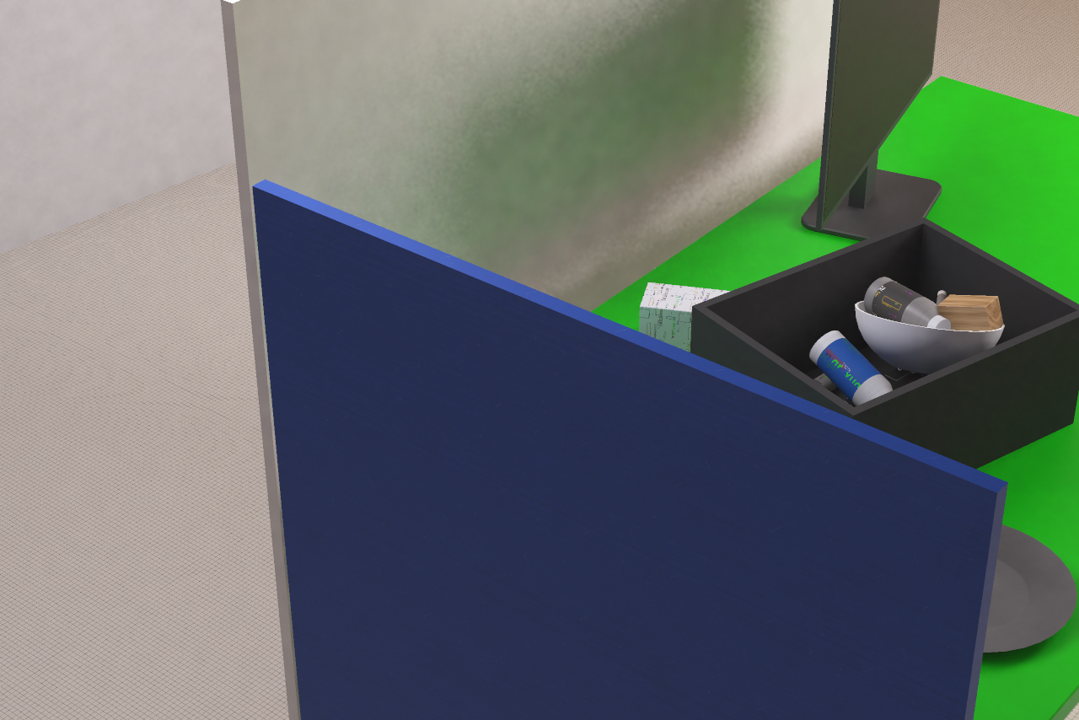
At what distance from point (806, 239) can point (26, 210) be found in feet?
8.135

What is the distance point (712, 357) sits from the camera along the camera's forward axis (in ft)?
8.469

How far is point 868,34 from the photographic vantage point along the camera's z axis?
287.0 centimetres

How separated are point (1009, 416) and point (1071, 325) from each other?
0.446 ft

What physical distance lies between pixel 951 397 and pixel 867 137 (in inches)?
25.49

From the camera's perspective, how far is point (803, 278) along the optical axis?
266.6cm

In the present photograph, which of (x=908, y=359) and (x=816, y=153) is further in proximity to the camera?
(x=816, y=153)

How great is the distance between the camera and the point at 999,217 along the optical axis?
3.122 meters

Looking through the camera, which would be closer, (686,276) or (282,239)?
(282,239)

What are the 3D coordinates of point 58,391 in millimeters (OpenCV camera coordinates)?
(-1037, 68, 4419)

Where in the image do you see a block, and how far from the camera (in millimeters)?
[972, 312], 2578 millimeters

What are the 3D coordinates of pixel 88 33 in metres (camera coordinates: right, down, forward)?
(-1.066, -0.773, 4.849)

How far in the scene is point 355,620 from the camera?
2.510m

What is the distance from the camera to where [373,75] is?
255.8 centimetres

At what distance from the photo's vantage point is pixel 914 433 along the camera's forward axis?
2462mm

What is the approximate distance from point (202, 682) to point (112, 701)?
15.9cm

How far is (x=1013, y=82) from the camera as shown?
224.50 inches

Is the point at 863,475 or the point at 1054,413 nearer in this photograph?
the point at 863,475
